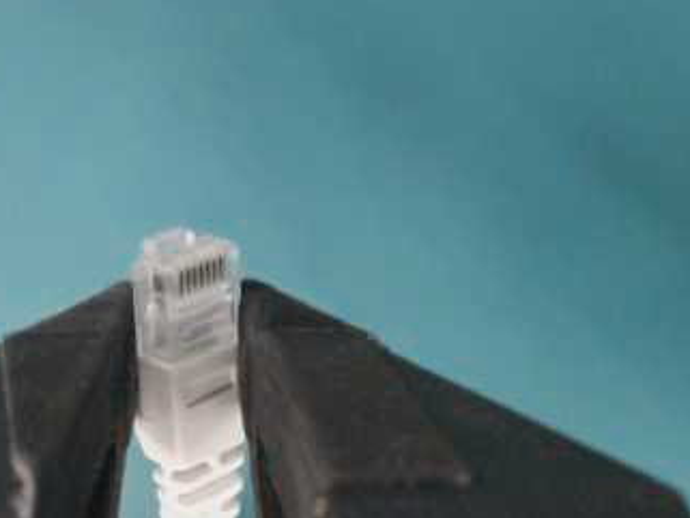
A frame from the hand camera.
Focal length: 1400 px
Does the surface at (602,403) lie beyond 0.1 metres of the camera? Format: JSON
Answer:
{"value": true}
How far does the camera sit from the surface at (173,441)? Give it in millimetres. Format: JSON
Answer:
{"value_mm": 160}
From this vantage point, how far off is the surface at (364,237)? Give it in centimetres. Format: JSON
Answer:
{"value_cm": 24.2}
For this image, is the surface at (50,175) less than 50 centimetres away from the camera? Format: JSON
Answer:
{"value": true}
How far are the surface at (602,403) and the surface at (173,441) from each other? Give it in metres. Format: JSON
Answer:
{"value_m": 0.103}
